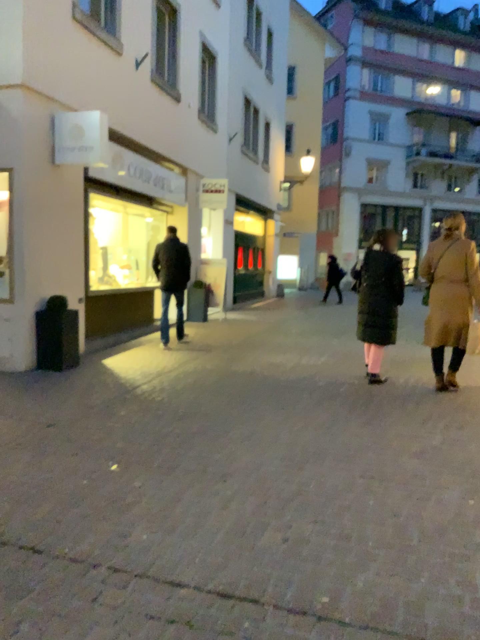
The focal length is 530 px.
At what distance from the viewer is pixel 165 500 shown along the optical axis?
9.46 feet

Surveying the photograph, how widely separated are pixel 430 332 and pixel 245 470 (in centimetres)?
242

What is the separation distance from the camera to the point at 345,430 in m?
3.98

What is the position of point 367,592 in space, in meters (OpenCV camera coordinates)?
(0.49, 1.06, 2.02)

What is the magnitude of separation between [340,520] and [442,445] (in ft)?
4.35

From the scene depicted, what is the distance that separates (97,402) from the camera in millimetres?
4930

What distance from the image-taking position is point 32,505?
2.88 metres

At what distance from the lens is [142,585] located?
2131 millimetres

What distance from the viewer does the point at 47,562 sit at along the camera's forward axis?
2.31 metres

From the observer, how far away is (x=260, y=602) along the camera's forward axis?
1987 millimetres

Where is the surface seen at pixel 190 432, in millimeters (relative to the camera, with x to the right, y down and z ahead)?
(-369, 901, 4023)

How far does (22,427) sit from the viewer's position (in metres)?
4.25

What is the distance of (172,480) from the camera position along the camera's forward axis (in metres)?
3.14

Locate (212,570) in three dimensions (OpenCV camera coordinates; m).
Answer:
(-0.11, 1.07, 2.21)

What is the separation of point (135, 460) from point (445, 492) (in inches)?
74.3

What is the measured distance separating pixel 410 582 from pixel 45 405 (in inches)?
147
